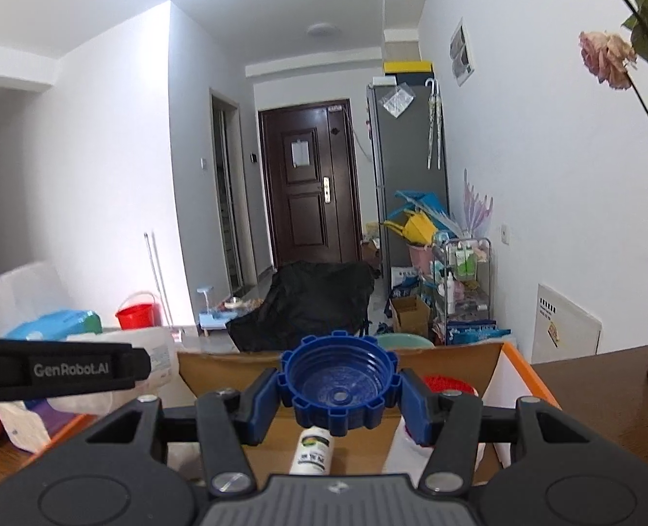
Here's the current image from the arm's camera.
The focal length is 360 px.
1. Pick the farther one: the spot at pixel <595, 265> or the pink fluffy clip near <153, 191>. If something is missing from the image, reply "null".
null
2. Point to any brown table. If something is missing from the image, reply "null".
<630, 426>
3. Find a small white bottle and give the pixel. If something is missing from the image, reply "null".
<312, 450>
